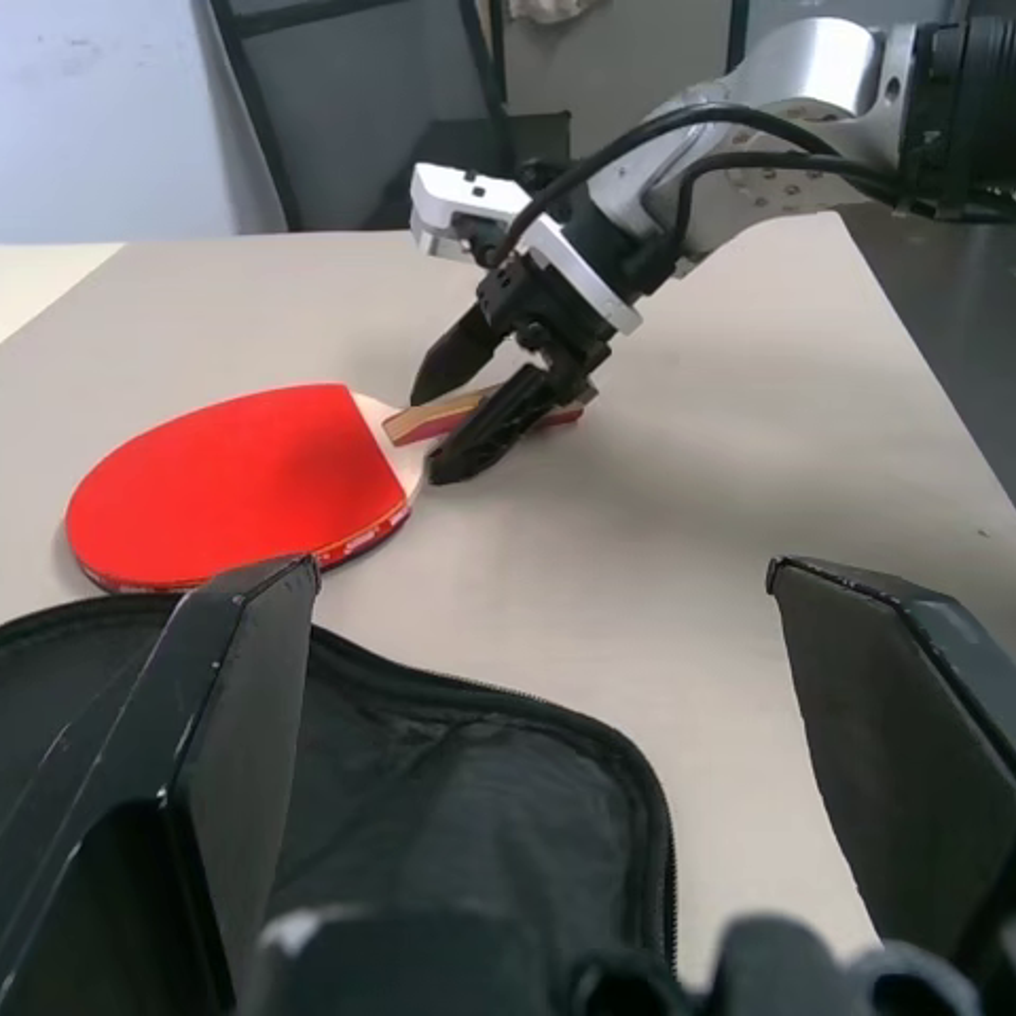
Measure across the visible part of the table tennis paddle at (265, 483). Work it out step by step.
Actual size ≈ 16.3 cm
Endpoints: (65, 514), (423, 459)
Apparent size = √((423 - 65)² + (514 - 459)²) = 362 px
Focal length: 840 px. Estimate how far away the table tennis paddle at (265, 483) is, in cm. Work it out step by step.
Distance = focal length × actual size / apparent size = 840 × 16.3 / 362 = 37.8 cm
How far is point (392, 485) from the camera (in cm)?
36.7
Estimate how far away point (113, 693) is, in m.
0.066
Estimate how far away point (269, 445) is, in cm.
40.5
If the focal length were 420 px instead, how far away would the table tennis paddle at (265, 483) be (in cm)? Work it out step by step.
Distance = focal length × actual size / apparent size = 420 × 16.3 / 362 = 18.9 cm
